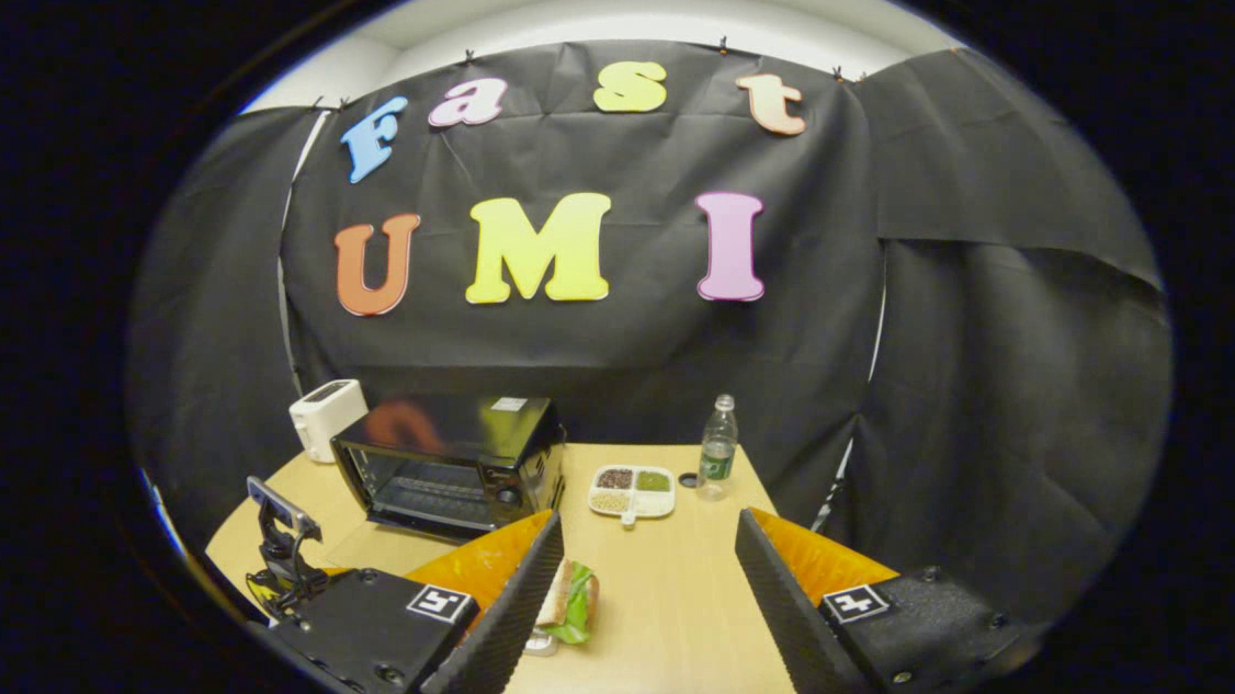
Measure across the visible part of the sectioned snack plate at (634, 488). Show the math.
True size ≈ 16.2 cm
Edges: (589, 489), (675, 492)
Size in pixels = √((675 − 589)² + (492 − 489)²) = 86 px
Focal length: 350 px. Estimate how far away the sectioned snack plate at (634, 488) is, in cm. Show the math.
Distance from the camera = focal length × true size / size in pixels = 350 × 16.2 / 86 = 65.9 cm
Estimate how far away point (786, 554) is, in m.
0.103
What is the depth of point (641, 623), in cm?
35.2
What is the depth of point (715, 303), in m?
0.785
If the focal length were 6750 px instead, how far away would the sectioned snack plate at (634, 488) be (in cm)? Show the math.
Distance from the camera = focal length × true size / size in pixels = 6750 × 16.2 / 86 = 1271.5 cm
